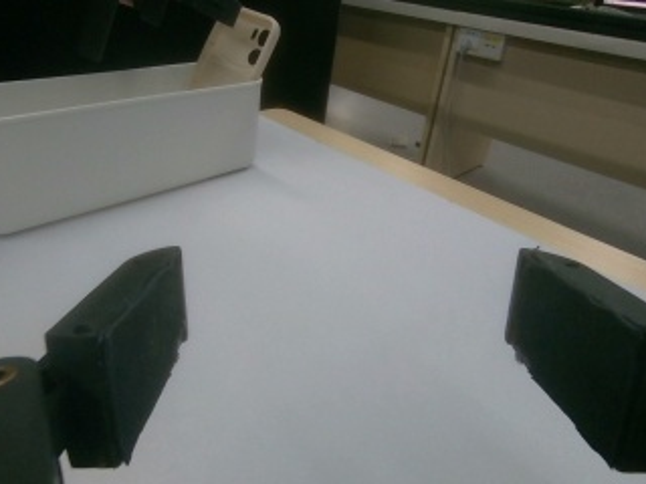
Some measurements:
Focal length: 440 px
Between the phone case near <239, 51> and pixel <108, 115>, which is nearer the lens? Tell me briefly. Closer: pixel <108, 115>
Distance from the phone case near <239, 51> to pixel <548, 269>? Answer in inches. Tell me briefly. About 17.8 inches.
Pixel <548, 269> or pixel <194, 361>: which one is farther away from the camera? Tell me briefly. Pixel <194, 361> is further.
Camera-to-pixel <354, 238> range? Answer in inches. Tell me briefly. The depth is 15.1 inches.
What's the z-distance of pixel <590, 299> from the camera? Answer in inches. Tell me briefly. 3.1 inches or so.
